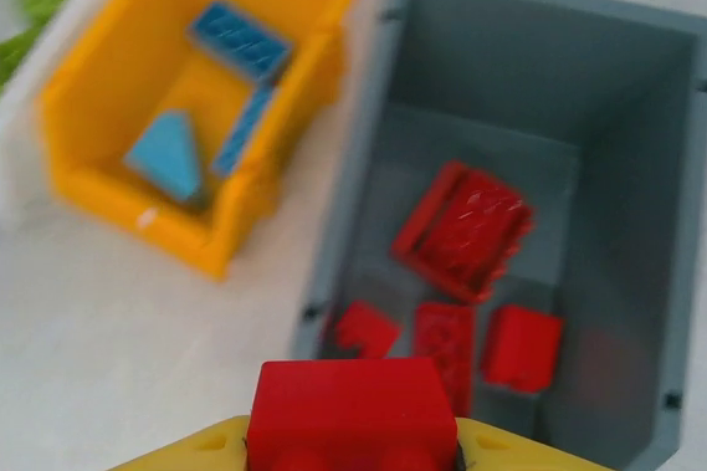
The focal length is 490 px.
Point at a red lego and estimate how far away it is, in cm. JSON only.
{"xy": [353, 451], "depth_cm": 7.6}
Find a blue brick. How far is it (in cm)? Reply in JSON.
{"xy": [231, 35], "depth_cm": 31.8}
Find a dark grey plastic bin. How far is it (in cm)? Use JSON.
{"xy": [570, 95], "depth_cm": 27.6}
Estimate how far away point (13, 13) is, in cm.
34.9
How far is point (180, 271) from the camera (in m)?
0.312
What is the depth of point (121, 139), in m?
0.310
